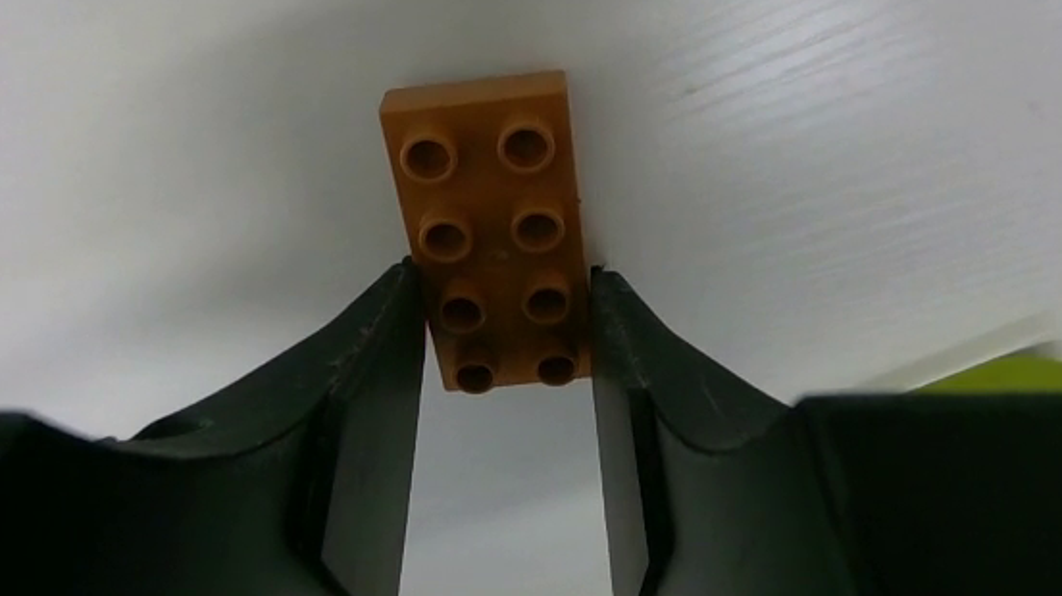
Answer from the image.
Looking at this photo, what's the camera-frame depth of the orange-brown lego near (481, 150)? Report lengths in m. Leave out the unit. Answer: 0.127
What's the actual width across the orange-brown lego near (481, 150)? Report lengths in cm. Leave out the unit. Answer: 3.1
